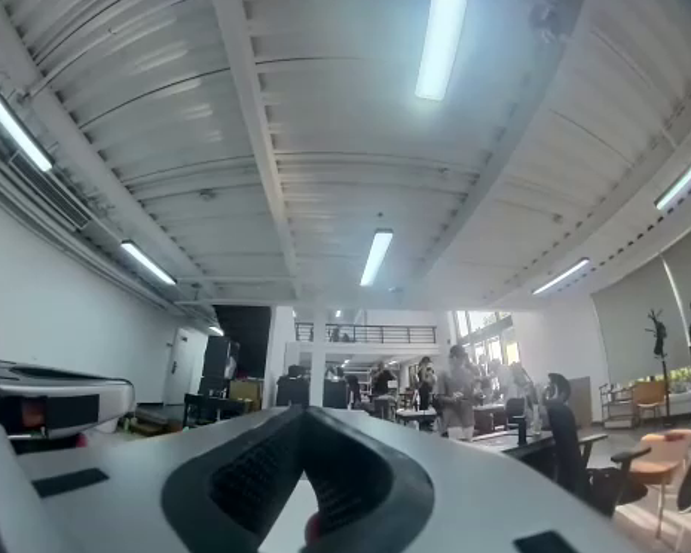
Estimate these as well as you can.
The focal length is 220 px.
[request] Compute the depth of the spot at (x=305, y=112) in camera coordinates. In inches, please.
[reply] ~55.4 inches
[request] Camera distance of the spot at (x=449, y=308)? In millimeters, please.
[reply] ~4341 millimeters
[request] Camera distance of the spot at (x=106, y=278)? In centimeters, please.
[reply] ~249.0 centimeters
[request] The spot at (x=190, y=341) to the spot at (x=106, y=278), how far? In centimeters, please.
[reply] ~299.6 centimeters
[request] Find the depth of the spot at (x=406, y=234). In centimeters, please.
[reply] ~266.5 centimeters
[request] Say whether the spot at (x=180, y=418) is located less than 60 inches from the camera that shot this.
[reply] No
